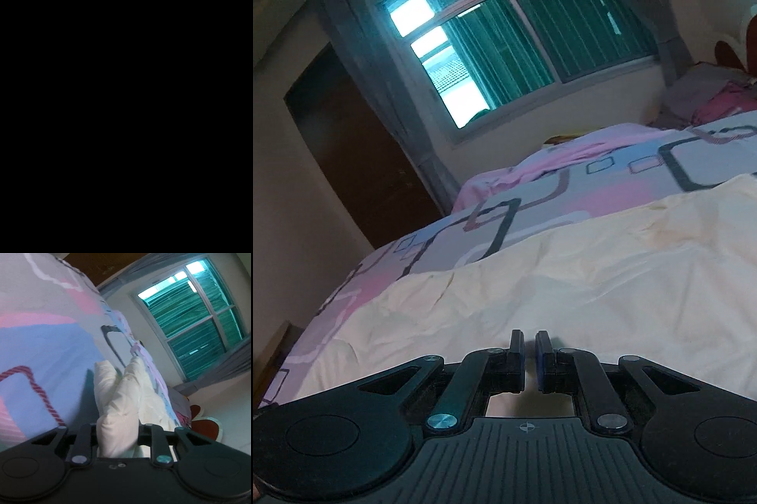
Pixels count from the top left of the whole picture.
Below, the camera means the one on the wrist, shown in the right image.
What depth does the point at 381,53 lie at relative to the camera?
153.7cm

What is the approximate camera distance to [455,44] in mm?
1925

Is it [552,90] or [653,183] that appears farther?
[552,90]

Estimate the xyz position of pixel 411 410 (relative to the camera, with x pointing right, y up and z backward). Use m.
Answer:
(-0.024, -0.039, -0.062)

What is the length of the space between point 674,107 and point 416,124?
1640mm

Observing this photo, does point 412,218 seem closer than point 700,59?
No

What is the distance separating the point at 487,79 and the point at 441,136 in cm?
66.7

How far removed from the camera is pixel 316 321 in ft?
2.12

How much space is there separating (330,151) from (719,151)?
2.62 m

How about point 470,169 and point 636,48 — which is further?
point 470,169

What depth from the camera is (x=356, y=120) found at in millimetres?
1875

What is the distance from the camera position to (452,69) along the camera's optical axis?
205.7cm

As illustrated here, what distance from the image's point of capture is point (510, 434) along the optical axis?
5.2cm

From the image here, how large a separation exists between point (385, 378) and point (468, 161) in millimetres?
2053

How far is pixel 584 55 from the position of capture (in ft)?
4.99

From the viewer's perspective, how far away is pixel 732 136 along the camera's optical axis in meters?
0.40

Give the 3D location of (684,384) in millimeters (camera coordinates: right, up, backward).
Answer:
(50, -37, -63)
